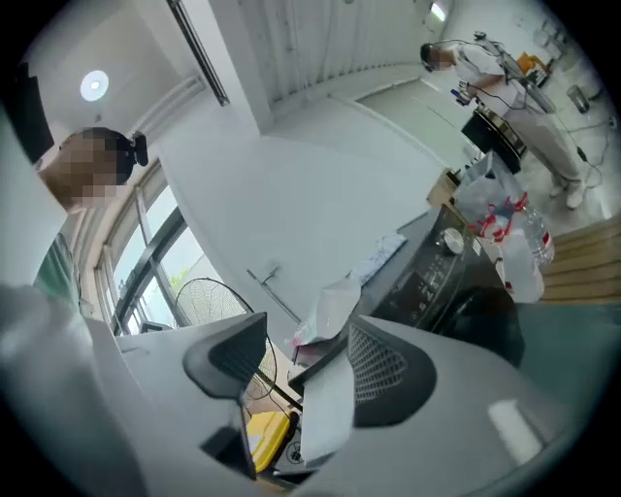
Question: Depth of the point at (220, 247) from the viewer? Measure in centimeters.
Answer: Around 110.2 centimeters

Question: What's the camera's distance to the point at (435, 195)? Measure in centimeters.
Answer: Around 104.7 centimeters

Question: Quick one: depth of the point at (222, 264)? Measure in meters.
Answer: Around 1.070 meters

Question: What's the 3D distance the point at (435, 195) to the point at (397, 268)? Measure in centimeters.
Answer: Around 130.1 centimeters

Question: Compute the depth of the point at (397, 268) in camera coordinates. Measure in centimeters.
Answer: Around 29.4 centimeters

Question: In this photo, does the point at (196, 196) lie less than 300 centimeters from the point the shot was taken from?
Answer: Yep

